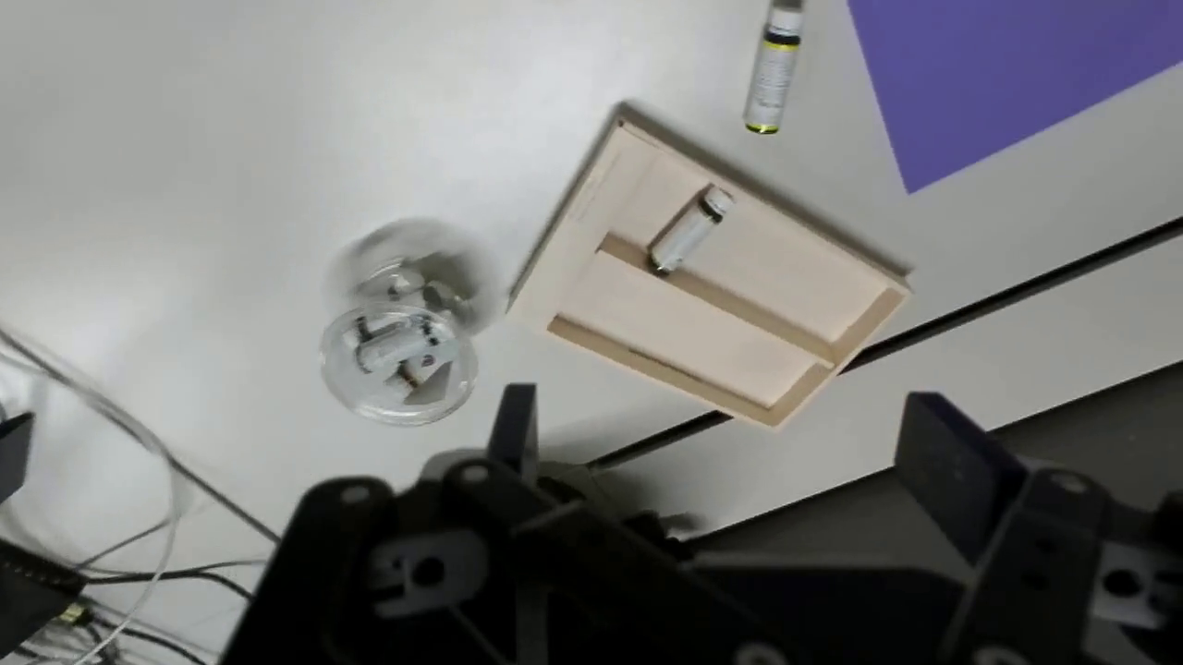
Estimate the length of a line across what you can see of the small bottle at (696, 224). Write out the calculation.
Actual size: about 8.0 cm
Edges: (653, 269), (726, 193)
Size in pixels = sqrt((726 - 653)^2 + (269 - 193)^2) = 105 px
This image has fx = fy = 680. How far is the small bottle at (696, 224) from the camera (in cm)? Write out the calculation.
Distance from the camera = focal length * actual size / size in pixels = 680 * 8.0 / 105 = 51.8 cm
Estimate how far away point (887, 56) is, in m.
0.47
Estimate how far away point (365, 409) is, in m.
0.55
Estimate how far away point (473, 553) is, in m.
0.11
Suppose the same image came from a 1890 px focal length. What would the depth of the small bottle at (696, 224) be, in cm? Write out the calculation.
Distance from the camera = focal length * actual size / size in pixels = 1890 * 8.0 / 105 = 144.0 cm
